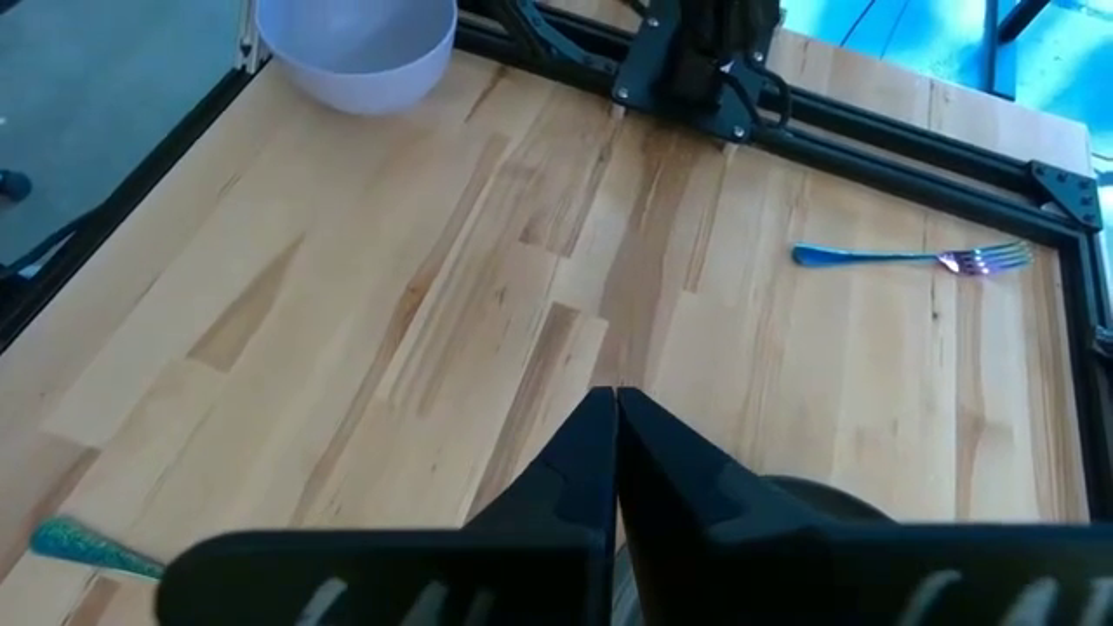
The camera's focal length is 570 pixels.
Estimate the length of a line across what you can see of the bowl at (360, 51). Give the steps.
Real span ~ 12.4 cm
Opposite edges: (273, 57), (449, 57)
Apparent span = 449 - 273 = 176 px
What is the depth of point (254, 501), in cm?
33.8
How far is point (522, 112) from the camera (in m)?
0.508
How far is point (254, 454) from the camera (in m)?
0.350
